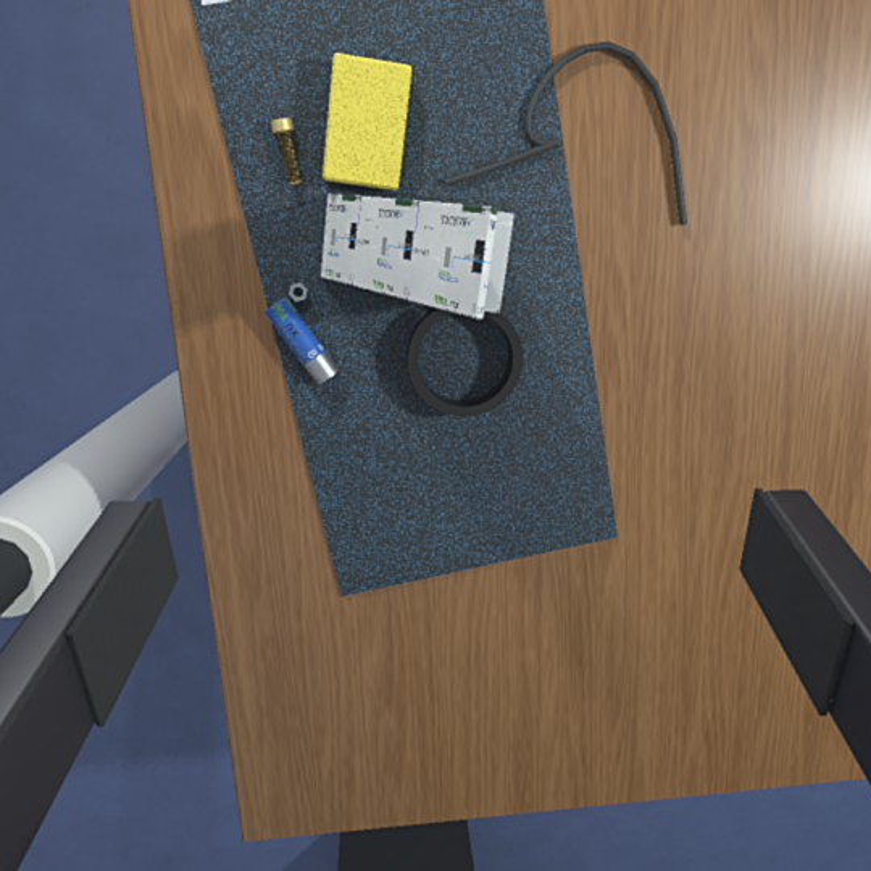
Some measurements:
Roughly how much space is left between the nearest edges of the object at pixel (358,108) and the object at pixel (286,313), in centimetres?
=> 9
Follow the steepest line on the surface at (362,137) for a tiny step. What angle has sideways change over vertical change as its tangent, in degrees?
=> 90
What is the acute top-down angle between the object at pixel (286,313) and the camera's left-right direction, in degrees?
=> 56
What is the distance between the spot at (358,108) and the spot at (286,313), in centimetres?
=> 16
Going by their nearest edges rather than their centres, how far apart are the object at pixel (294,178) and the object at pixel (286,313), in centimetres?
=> 8
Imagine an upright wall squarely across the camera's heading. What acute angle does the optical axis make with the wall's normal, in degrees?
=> 74
